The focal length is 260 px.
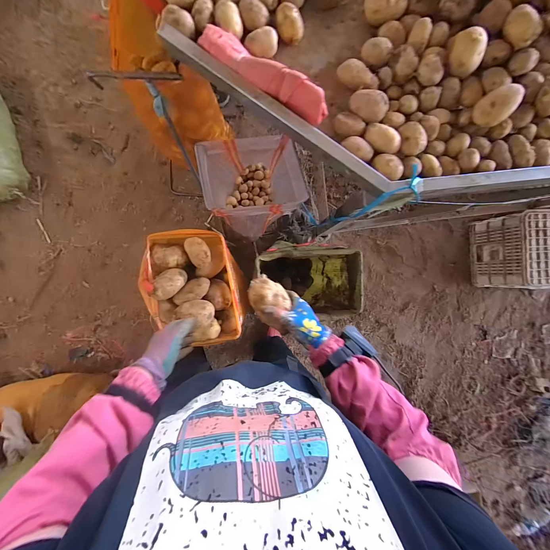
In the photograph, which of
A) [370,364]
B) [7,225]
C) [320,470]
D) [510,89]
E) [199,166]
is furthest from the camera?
[7,225]

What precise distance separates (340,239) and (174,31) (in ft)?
3.685

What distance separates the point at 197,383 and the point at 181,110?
0.860m

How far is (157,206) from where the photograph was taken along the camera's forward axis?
1.324 metres

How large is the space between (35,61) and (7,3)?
11.15 inches

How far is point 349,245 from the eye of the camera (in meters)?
1.492

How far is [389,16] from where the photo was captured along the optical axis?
56.2 centimetres

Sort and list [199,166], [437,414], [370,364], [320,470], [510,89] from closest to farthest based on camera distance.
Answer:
1. [320,470]
2. [370,364]
3. [510,89]
4. [199,166]
5. [437,414]

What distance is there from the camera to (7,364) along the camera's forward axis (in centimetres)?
127.0

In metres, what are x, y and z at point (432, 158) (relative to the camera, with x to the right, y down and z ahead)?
(0.341, -0.251, 0.571)

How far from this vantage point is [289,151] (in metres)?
0.777

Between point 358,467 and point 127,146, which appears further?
point 127,146

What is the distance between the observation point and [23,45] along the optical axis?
1254mm

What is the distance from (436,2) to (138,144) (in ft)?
4.160

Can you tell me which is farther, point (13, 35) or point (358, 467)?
point (13, 35)

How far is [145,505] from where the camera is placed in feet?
0.679

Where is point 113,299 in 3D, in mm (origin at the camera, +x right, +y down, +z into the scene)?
(-813, 123, 1328)

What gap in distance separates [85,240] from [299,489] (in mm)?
1468

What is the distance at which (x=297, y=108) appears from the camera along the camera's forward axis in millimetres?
538

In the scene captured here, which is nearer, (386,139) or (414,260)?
(386,139)

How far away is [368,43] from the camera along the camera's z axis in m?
0.556

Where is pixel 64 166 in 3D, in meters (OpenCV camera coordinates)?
(-1.019, -0.527, 1.276)

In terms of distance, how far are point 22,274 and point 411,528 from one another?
1.692 m
